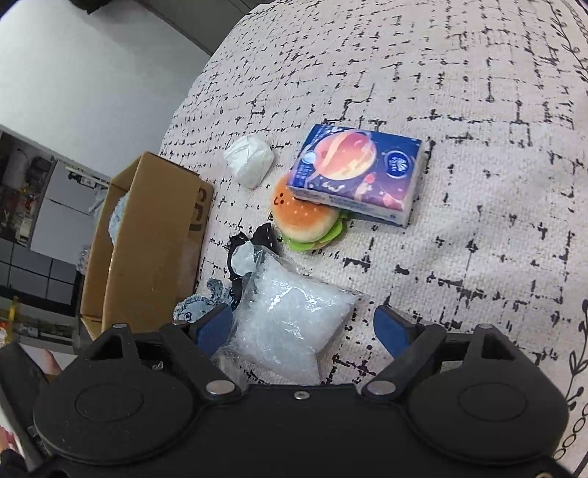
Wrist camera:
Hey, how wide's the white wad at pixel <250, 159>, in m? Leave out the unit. 0.043
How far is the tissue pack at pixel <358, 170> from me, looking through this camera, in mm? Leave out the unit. 144
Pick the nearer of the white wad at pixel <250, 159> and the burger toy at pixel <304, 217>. burger toy
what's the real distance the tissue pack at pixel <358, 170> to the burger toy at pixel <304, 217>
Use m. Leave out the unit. 0.046
